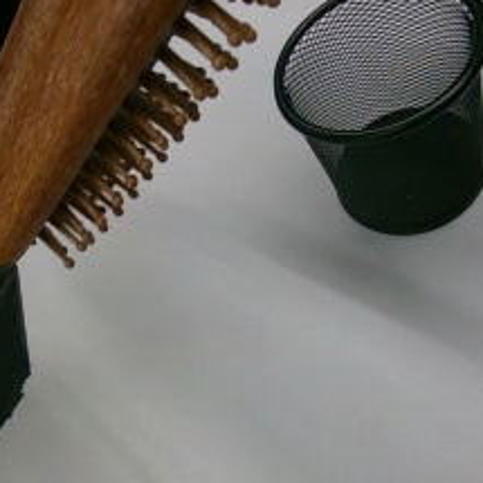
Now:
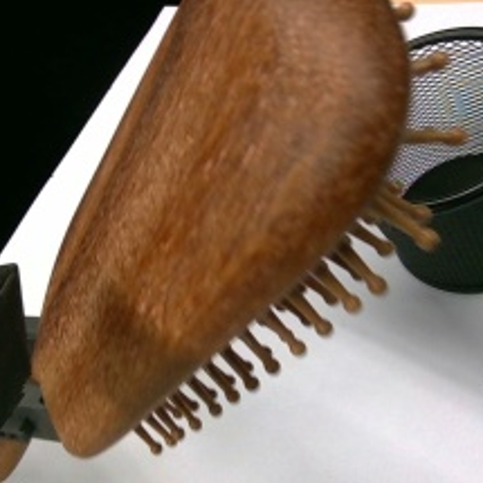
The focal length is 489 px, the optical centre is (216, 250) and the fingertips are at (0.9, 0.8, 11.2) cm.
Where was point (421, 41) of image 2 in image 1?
out of view
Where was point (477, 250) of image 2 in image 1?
[409, 189]
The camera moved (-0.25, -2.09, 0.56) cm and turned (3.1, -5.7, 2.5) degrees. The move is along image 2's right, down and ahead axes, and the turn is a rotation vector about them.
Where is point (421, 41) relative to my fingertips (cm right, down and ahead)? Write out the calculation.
Match in image 1: out of view, so can't triangulate
Estimated depth ≈ 21.5 cm
Right of the camera = (x − centre x) × depth / focal length = (421 − 216) × 21.5 / 489 = 9.0 cm
Down from the camera = (y − centre y) × depth / focal length = (41 − 250) × 21.5 / 489 = -9.2 cm
From the fingertips = (right, down, depth) − fingertips = (9.0, -9.2, 21.5) − (0.9, 0.8, 11.2) = (8.1, -10.0, 10.3) cm
Between the fingers? no
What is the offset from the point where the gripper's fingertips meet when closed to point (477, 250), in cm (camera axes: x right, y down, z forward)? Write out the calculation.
Match in image 1: (409, 189)
Lens distortion: small
With the camera's turn undone = (409, 189) rotated by (-3.1, 5.7, -2.5) degrees = (464, 204)
Shift in y = 204 − 250 = -46 px
Pixels from centre = 204 − 250 = -46 px
Depth = (focal length × move down − pixels from centre × move ahead) / shift = (489 × (-2.09) − (-46) × 0.56) / (-46) = (-1022.01 − (-25.76)) / (-46) = -996.25 / (-46) = 21.7 cm
Right of the camera = (x − centre x) × depth / focal length = (477 − 216) × 21.7 / 489 = 11.6 cm
Down from the camera = (y − centre y) × depth / focal length = (250 − 250) × 21.7 / 489 = 0.0 cm
From the fingertips = (right, down, depth) − fingertips = (11.6, 0.0, 21.7) − (0.9, 0.8, 11.2) = (10.7, -0.8, 10.5) cm
Between the fingers? no
